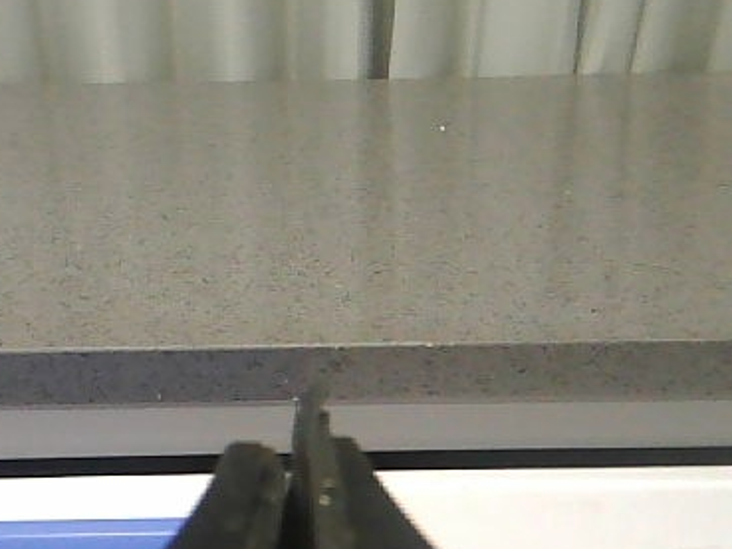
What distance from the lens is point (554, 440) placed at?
2.105 feet

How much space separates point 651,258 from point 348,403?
256mm

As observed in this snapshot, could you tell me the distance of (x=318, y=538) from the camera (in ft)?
0.307

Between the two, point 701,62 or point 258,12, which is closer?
point 258,12

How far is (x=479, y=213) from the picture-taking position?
79.9 cm

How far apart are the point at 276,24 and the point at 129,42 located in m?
0.180

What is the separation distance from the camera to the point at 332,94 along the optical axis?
3.767 ft

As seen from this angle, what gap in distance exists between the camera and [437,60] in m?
1.209

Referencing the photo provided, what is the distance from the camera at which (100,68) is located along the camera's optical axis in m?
1.174

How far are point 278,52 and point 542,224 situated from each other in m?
0.545

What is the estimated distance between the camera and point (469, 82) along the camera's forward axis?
3.920 feet

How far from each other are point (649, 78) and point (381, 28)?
323mm

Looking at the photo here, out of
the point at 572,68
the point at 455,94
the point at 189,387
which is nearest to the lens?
the point at 189,387

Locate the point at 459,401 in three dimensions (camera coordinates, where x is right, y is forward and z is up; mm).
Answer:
(58, 619, -80)

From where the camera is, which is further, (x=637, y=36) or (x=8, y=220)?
(x=637, y=36)

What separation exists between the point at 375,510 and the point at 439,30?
3.757 feet

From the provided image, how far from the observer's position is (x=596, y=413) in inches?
24.86

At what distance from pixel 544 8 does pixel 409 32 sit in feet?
0.524

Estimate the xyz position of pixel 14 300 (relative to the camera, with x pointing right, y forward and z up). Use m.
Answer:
(-0.234, 0.634, -0.017)

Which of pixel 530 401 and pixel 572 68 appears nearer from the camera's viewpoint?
pixel 530 401

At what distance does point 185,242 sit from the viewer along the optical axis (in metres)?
0.731

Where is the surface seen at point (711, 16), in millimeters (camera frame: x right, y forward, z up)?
(413, 1218, 310)

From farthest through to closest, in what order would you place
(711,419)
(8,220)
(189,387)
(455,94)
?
(455,94), (8,220), (711,419), (189,387)
